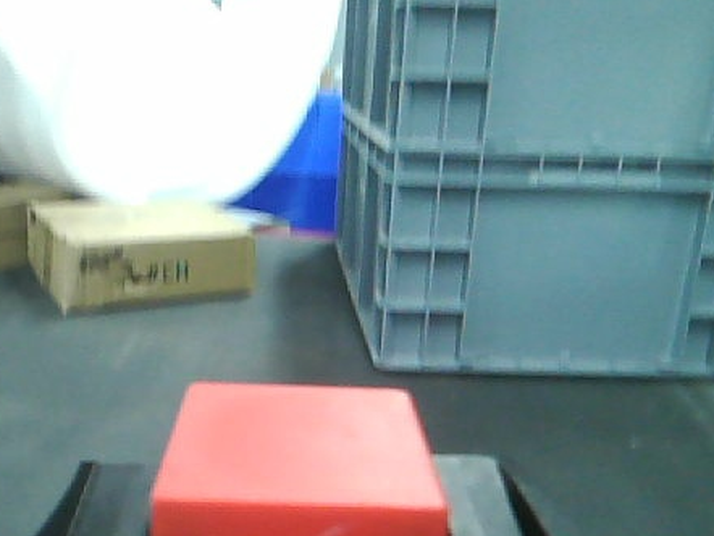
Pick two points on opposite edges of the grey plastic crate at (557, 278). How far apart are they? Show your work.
True span ≈ 21.6 cm
Opposite edges: (549, 372), (569, 158)
Span in pixels = √((569 - 549)² + (372 - 158)²) = 215 px
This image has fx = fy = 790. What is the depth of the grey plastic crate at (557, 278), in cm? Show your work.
Depth = focal length × true span / span in pixels = 790 × 21.6 / 215 = 79.4 cm
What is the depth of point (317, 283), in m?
1.129
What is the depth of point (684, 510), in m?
0.596
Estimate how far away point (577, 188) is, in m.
0.760
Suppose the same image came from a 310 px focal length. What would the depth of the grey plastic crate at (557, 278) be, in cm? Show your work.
Depth = focal length × true span / span in pixels = 310 × 21.6 / 215 = 31.1 cm
